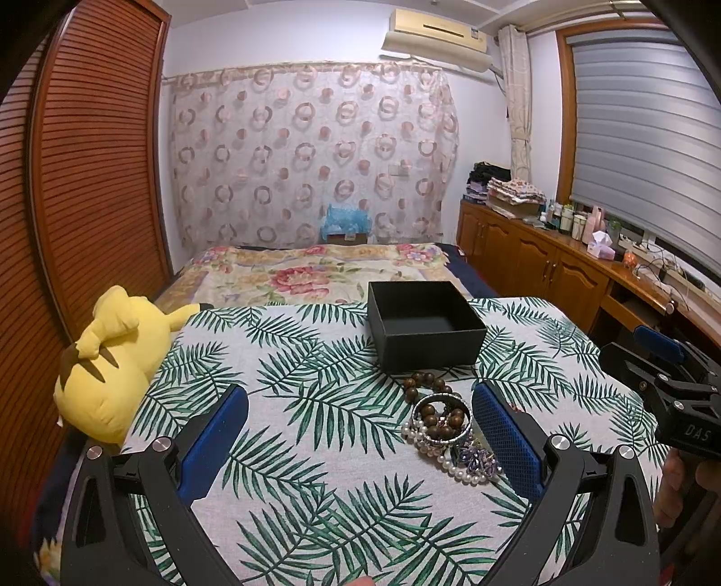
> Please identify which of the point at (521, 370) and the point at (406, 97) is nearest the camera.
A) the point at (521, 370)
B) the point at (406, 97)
A
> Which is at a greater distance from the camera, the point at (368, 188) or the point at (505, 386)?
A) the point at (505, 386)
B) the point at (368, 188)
B
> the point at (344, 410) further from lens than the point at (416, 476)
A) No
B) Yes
B
